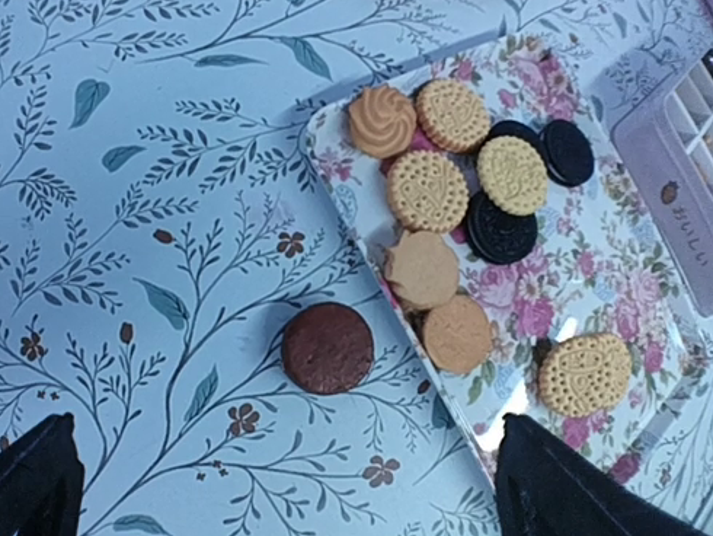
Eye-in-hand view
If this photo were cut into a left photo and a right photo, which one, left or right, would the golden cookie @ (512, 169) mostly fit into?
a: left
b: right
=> b: right
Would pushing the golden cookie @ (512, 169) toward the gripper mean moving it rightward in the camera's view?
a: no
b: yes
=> a: no
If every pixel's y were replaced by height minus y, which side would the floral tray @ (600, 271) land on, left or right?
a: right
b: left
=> a: right
